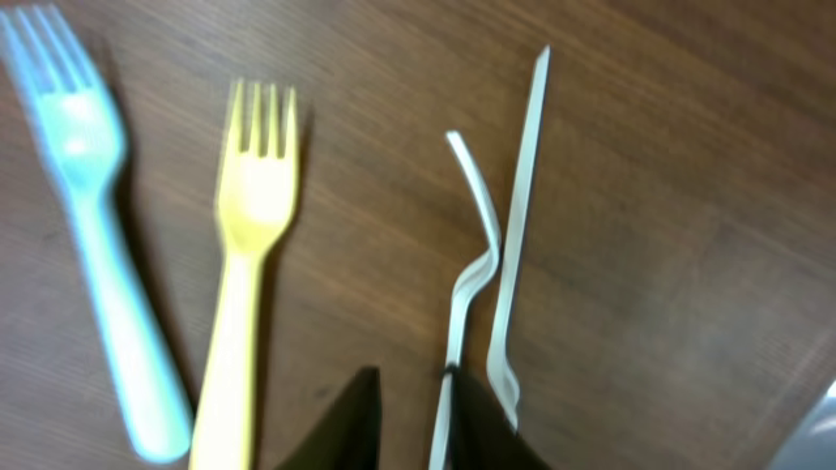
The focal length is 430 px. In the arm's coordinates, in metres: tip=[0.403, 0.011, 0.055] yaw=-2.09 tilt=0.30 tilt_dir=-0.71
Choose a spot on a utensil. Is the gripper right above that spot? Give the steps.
Utensil: at (503, 380)
Going straight down, the gripper lands at: (405, 296)
Error right in the image ≈ 0.039 m
Error up in the image ≈ -0.035 m
Image right, in the arm's axes = (cos(yaw), sin(yaw)) = (cos(-2.09), sin(-2.09)) = (-0.496, -0.868)
Image up, in the arm's axes = (-sin(yaw), cos(yaw)) = (0.868, -0.496)
Move = error right * image right + error up * image up = 0.039 * (-0.496, -0.868) + (-0.035) * (0.868, -0.496) = (-0.050, -0.016) m
New position = tip + move = (0.403, 0.011) + (-0.050, -0.016) = (0.353, -0.005) m
Distance to move = sqrt((-0.050)^2 + (-0.016)^2) = 0.052 m
Lined up (within 0.02 m)? 0.052 >= 0.02, so no
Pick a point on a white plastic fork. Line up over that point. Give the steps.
White plastic fork: at (477, 274)
Going straight down, the gripper lands at: (405, 296)
Error right in the image ≈ 0.026 m
Error up in the image ≈ 0.008 m
Image right, in the arm's axes = (cos(yaw), sin(yaw)) = (cos(-2.09), sin(-2.09)) = (-0.496, -0.868)
Image up, in the arm's axes = (-sin(yaw), cos(yaw)) = (0.868, -0.496)
Move = error right * image right + error up * image up = 0.026 * (-0.496, -0.868) + 0.008 * (0.868, -0.496) = (-0.006, -0.027) m
New position = tip + move = (0.403, 0.011) + (-0.006, -0.027) = (0.397, -0.016) m
Distance to move = sqrt((-0.006)^2 + (-0.027)^2) = 0.028 m
Lined up before the move (within 0.02 m)? 0.028 >= 0.02, so no
